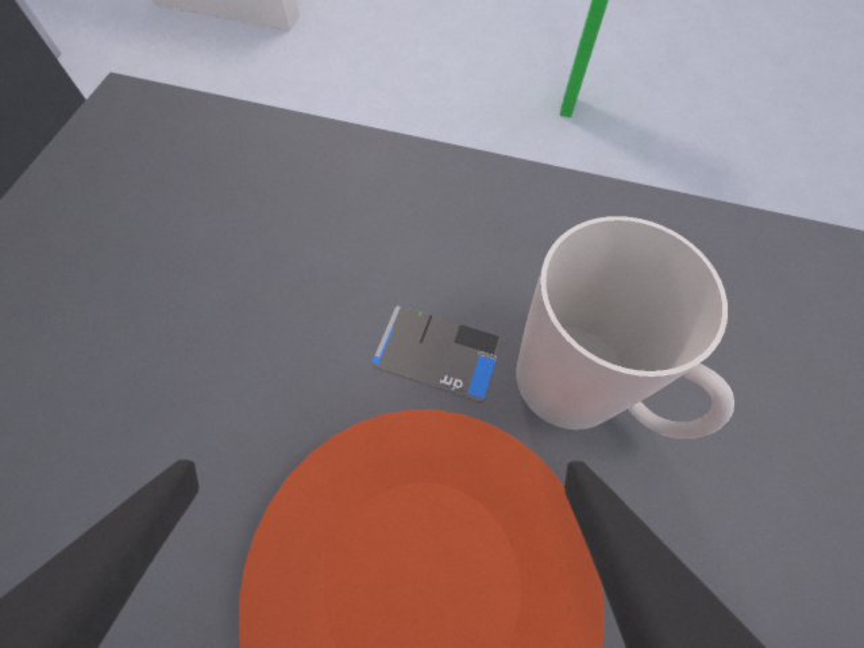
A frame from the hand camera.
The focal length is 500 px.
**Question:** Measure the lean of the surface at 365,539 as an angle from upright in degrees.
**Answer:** 90

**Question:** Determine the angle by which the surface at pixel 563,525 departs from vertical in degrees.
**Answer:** 66

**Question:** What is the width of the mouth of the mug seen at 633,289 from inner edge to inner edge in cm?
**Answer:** 8.8

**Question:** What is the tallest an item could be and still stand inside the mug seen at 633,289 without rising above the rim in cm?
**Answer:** 11.7

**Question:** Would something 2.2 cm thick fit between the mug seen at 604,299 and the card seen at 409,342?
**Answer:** no

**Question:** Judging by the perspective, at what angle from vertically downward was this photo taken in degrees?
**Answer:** 27

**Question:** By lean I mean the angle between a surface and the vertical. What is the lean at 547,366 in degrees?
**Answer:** 3

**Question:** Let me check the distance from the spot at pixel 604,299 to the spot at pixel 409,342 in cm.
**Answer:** 14.2

